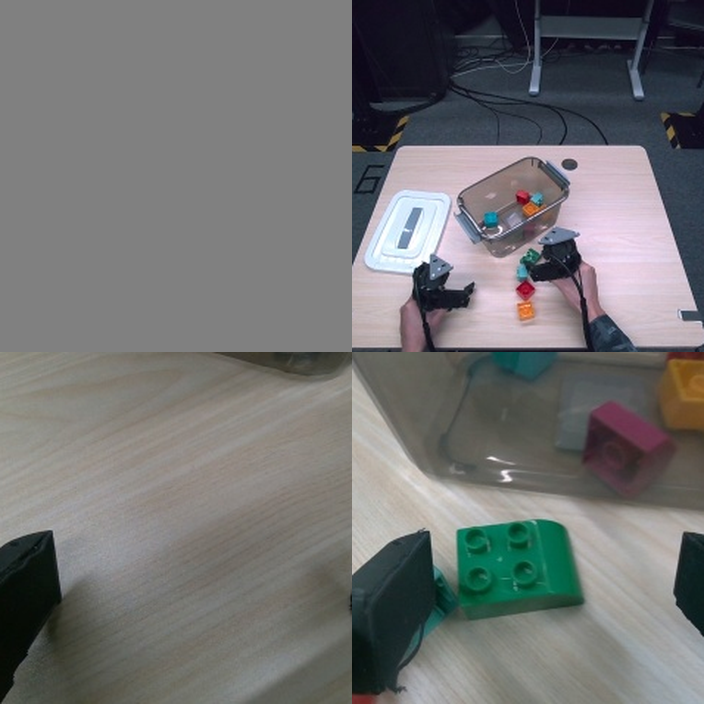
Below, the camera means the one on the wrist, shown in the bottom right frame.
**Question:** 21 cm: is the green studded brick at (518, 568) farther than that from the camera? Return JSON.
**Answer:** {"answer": false}

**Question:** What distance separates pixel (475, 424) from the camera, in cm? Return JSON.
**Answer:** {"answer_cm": 12.2}

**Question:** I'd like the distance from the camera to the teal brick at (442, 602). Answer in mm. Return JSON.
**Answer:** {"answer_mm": 128}

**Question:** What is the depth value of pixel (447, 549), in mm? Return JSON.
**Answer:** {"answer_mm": 144}

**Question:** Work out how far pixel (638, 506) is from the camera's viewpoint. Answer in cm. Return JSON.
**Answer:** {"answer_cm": 15.7}

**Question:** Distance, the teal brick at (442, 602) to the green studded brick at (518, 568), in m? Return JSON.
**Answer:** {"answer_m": 0.036}

